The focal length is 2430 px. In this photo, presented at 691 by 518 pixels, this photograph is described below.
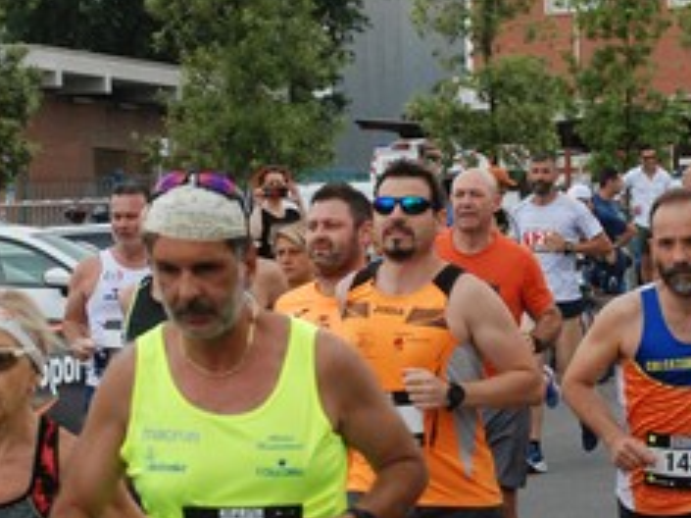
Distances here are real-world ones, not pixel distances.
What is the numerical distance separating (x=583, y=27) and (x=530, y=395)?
28.6 metres

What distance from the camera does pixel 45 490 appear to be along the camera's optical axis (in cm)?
571

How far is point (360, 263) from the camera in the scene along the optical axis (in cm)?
863

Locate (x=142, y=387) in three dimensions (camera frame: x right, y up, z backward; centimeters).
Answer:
(-43, -27, -517)

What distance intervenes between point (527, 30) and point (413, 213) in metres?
28.5

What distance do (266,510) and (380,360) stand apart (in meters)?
3.03

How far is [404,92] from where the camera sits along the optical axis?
3044 inches

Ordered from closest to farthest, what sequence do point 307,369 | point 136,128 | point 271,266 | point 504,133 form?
1. point 307,369
2. point 271,266
3. point 504,133
4. point 136,128

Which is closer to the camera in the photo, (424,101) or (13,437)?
(13,437)

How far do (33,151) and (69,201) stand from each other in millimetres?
18214

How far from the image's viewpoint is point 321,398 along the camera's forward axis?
16.8 feet

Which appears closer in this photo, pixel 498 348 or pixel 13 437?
pixel 13 437

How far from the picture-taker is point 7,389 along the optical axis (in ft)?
19.1

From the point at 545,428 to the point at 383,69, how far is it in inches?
2286

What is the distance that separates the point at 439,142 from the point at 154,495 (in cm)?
2868

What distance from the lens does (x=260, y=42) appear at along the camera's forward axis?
33504 millimetres

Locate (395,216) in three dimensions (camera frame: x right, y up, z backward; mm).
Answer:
(164, 139, -7971)

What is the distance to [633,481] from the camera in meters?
7.60

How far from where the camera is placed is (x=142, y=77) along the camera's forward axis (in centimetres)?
5439

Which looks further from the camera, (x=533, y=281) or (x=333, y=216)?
(x=533, y=281)

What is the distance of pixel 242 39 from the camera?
33835 mm

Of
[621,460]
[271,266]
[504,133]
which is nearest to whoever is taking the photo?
[621,460]

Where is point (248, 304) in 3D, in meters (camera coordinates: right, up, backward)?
(-0.21, -0.10, -5.17)
